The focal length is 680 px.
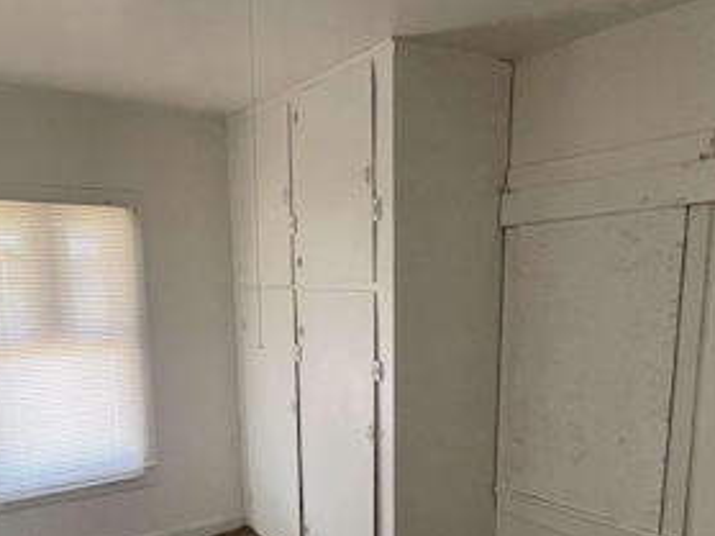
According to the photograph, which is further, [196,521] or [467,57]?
[196,521]

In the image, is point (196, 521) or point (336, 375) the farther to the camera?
point (196, 521)

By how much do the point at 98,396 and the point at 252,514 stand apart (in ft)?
3.75

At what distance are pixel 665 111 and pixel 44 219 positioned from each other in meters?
2.75

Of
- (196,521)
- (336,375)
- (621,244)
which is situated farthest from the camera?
(196,521)

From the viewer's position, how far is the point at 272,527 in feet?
12.1

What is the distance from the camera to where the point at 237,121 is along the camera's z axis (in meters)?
3.94

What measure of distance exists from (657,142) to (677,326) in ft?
2.19

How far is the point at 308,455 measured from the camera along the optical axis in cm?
333

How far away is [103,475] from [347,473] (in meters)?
1.39

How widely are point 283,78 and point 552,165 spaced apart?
4.15ft

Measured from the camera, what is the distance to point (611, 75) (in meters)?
2.76

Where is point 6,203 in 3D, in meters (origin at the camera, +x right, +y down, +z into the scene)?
(-1.64, -0.26, 3.35)

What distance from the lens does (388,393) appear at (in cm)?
283

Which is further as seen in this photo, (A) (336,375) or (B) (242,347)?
(B) (242,347)

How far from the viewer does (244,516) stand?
3.97 meters

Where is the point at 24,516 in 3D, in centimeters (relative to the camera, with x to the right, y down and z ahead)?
(-168, 126, 329)

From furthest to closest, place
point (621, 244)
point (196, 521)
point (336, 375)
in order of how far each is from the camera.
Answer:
1. point (196, 521)
2. point (336, 375)
3. point (621, 244)

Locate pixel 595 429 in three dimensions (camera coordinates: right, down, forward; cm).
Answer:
(97, 66, 268)

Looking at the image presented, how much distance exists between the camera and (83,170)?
140 inches

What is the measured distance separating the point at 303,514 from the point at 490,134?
6.67 feet

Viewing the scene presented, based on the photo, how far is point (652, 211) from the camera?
2563mm

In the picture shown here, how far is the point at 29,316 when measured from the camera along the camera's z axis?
3.35 m
